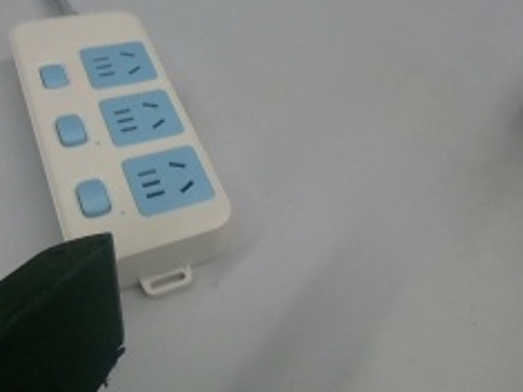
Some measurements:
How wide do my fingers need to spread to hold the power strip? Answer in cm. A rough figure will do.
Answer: 7 cm
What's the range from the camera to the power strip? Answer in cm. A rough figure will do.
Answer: 22 cm
